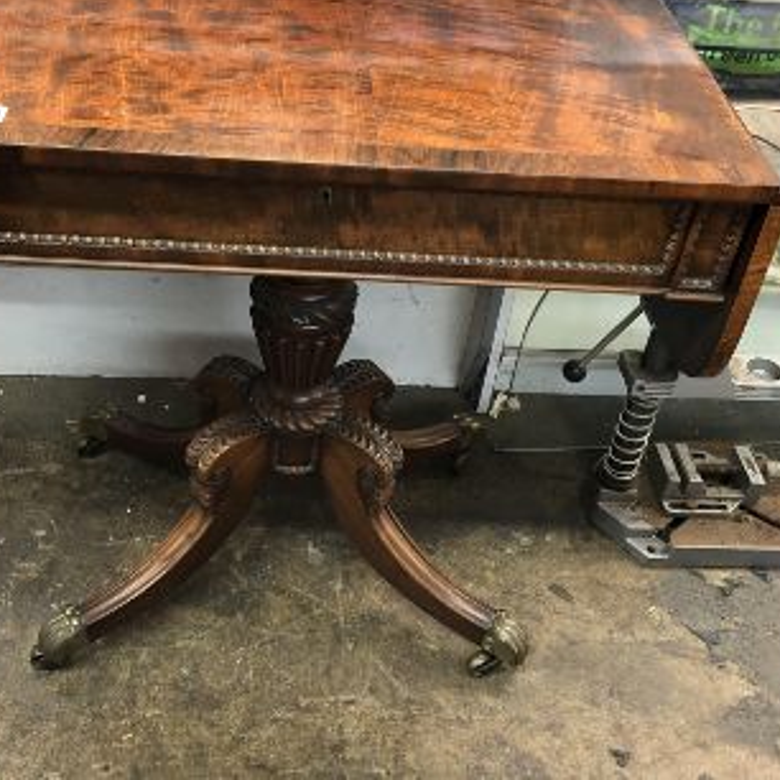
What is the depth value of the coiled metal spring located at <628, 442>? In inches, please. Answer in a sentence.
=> The coiled metal spring located at <628, 442> is at a depth of 82.3 inches.
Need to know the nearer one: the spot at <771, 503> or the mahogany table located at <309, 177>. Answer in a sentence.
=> Looking at the spot at <771, 503> and the mahogany table located at <309, 177>, what sits nearer the lens is the mahogany table located at <309, 177>.
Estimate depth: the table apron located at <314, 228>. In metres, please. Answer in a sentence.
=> The distance between the lens and the table apron located at <314, 228> is 1.490 metres.
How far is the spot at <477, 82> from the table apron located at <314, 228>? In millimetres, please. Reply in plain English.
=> Straight-line distance, the spot at <477, 82> to the table apron located at <314, 228>: 216 millimetres.
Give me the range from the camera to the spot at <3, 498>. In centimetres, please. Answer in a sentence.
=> Seen from the camera, the spot at <3, 498> lies at a depth of 214.9 centimetres.
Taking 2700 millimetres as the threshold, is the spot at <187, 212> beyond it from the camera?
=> no
